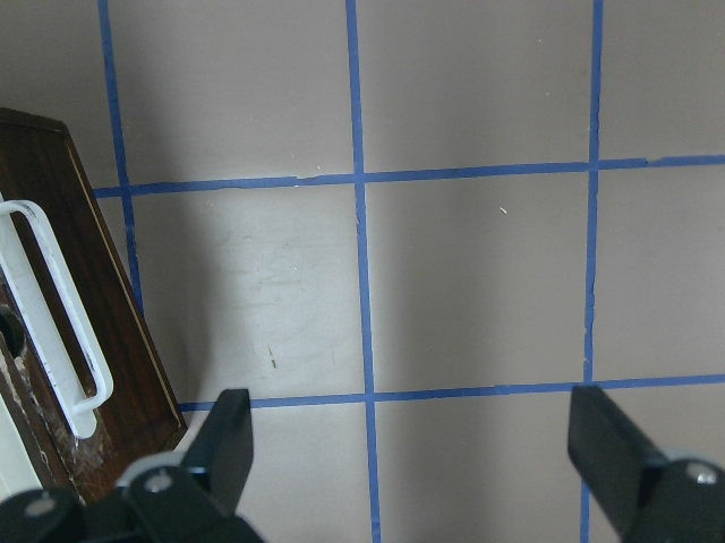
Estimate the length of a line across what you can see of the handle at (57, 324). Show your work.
Physical size ≈ 16.2 cm
Edges: (7, 201), (92, 409)
Size in the image = √((92 - 7)² + (409 - 201)²) = 225 px
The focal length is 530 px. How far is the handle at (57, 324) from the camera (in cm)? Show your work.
Distance from the camera = focal length · physical size / size in the image = 530 · 16.2 / 225 = 38.2 cm
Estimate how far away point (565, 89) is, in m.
0.522
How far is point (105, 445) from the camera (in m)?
0.427
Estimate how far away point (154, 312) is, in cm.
55.5
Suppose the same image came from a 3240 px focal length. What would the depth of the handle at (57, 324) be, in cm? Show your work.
Distance from the camera = focal length · physical size / size in the image = 3240 · 16.2 / 225 = 233.3 cm
